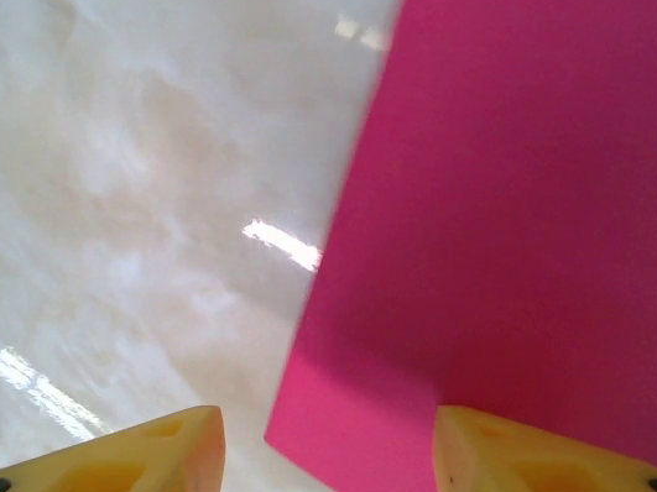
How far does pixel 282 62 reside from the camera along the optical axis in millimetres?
95

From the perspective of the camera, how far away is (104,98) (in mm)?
116

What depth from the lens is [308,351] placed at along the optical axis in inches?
4.43

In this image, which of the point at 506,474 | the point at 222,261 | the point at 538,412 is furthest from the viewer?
the point at 222,261

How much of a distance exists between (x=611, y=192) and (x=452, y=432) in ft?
0.15

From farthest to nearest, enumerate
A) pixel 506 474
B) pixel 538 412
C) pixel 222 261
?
pixel 222 261
pixel 538 412
pixel 506 474

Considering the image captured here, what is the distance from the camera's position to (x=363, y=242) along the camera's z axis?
99 mm

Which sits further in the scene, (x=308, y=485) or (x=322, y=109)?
(x=308, y=485)

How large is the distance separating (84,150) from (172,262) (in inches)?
1.45

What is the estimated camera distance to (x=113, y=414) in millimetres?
151

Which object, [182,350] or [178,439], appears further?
[182,350]

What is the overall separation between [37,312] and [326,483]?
0.342 feet

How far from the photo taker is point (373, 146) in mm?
92

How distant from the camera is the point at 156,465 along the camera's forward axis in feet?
0.22

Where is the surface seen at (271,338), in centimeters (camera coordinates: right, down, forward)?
(-1.4, 2.2, 11.7)

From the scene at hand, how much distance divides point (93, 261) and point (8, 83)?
0.171 ft

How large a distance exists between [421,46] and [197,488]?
0.271ft

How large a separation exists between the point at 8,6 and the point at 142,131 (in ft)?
0.16

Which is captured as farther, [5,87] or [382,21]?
[5,87]

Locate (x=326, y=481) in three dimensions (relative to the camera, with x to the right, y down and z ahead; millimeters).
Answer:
(-1, 60, 122)

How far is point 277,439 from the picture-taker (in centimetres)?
12.5

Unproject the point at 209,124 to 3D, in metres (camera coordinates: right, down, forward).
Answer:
(-0.026, -0.027, 0.106)

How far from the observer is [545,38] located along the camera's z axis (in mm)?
76
